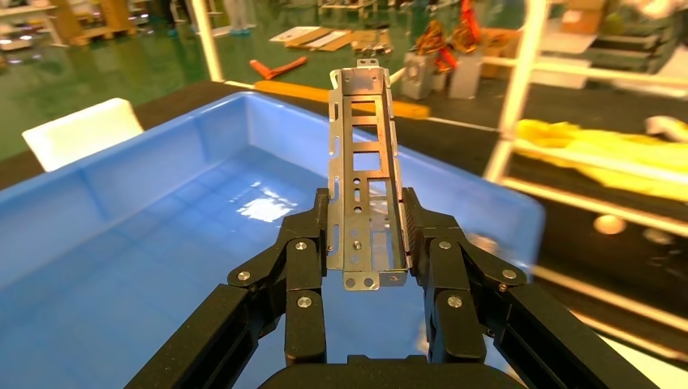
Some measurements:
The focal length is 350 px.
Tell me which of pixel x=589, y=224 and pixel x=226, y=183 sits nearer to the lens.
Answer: Pixel x=226, y=183.
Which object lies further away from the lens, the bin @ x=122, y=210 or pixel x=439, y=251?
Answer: The bin @ x=122, y=210.
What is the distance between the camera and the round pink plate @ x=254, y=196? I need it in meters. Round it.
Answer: I can't find the round pink plate in this picture.
